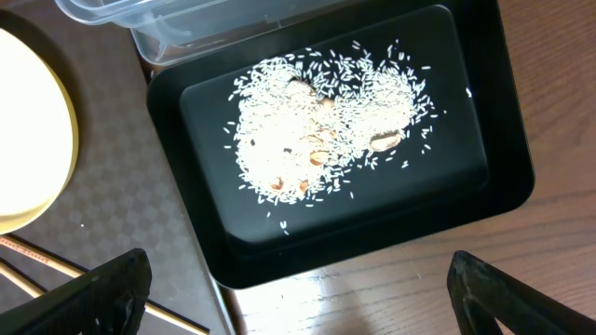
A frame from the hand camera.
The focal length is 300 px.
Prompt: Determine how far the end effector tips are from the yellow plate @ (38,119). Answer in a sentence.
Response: From the fingertips, the distance to the yellow plate @ (38,119) comes to 300 mm.

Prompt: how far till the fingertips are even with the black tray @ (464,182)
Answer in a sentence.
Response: To be level with the black tray @ (464,182), the gripper must still advance 173 mm.

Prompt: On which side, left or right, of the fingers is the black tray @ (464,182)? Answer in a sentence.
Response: The side of the gripper that the black tray @ (464,182) is on is the right.

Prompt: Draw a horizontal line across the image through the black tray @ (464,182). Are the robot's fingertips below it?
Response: Yes.

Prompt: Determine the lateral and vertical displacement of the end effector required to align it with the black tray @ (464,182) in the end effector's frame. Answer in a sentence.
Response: To line the gripper up with the black tray @ (464,182) in its own frame, it should move 153 mm to the right and 57 mm down.

